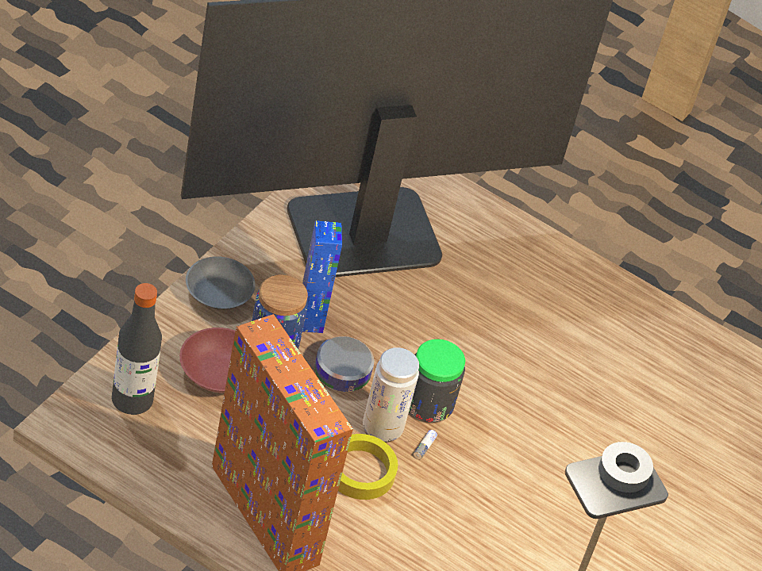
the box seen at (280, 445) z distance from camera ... 2.92 metres
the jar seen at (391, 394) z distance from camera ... 3.15 metres
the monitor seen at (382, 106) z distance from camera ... 3.30 metres
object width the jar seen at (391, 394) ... 0.06 metres
